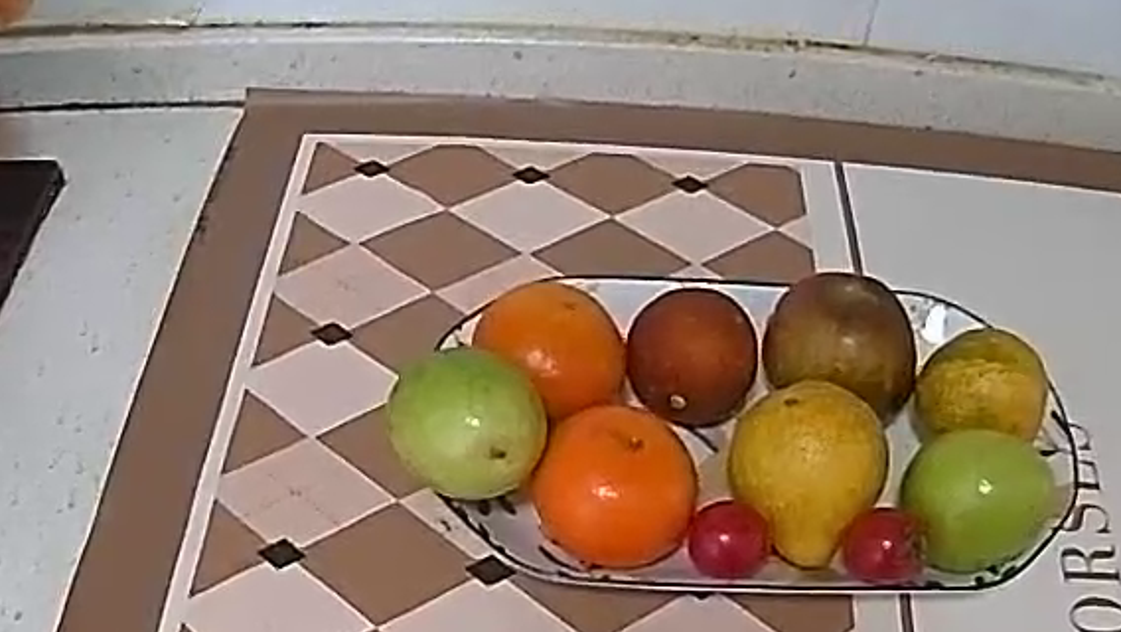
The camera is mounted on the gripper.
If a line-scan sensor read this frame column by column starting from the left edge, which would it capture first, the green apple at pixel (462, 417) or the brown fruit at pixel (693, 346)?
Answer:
the green apple
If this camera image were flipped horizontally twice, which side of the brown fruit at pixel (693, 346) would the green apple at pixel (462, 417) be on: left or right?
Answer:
left
